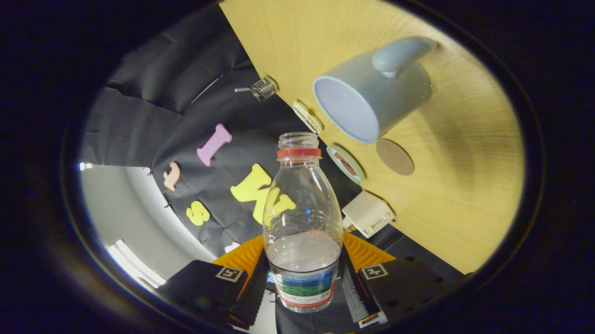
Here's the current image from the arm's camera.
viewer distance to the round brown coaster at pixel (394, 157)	27cm
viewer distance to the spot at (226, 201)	91cm
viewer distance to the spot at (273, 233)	9cm
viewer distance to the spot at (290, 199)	9cm
